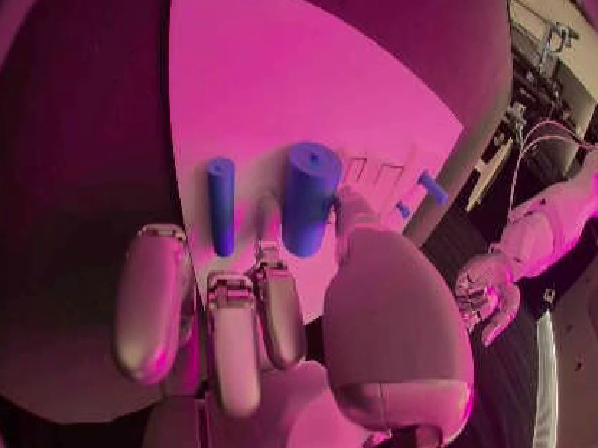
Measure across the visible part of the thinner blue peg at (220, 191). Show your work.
True size ≈ 5.0 cm
Edges: (220, 156), (220, 256)
Size in the image = 256 - 156 = 100 px
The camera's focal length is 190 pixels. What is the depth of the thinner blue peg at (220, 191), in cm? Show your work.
Distance from the camera = focal length × true size / size in the image = 190 × 5.0 / 100 = 9.5 cm
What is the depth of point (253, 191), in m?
0.12
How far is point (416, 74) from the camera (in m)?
0.12
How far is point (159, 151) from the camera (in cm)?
7.4
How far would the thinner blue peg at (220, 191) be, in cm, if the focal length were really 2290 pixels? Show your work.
Distance from the camera = focal length × true size / size in the image = 2290 × 5.0 / 100 = 114.5 cm
